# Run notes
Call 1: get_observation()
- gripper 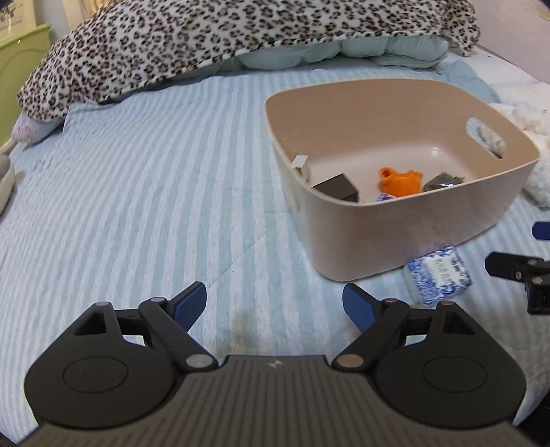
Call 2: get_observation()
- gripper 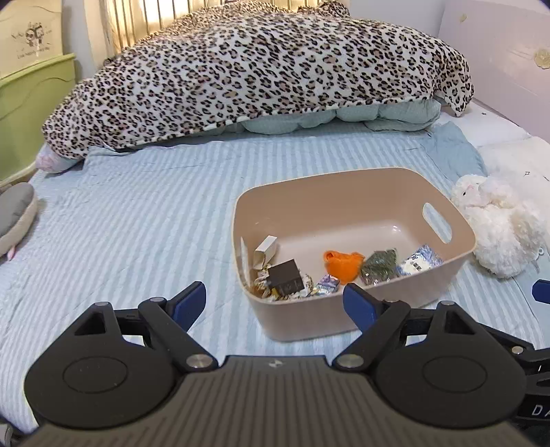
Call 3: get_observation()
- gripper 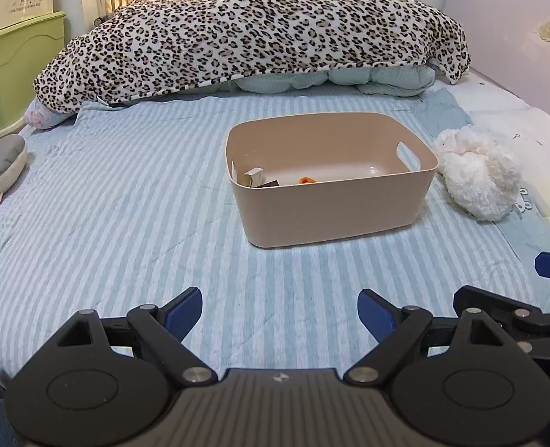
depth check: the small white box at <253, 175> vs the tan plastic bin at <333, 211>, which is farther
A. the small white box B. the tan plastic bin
A.
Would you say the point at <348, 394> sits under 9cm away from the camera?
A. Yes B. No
A.
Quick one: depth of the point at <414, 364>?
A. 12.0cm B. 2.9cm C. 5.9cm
C.
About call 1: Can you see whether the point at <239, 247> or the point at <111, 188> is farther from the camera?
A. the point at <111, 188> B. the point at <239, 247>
A.
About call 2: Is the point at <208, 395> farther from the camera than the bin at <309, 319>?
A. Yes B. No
B.
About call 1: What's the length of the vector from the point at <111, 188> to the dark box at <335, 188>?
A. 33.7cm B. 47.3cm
A.
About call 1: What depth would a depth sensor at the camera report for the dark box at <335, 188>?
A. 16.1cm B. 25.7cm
B.
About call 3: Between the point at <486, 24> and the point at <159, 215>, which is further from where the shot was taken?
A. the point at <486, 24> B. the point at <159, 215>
A.
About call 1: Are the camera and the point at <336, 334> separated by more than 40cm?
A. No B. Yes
A.
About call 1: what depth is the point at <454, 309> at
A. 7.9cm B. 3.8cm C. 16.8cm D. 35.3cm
A.
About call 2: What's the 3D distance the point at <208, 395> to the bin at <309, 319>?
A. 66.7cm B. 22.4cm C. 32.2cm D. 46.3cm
B.
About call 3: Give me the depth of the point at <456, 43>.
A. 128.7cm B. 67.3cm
B.
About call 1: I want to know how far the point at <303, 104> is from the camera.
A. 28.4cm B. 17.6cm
A.
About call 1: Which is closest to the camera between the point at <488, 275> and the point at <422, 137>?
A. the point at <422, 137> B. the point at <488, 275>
B.
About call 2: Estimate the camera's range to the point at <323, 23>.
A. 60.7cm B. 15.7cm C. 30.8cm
A.
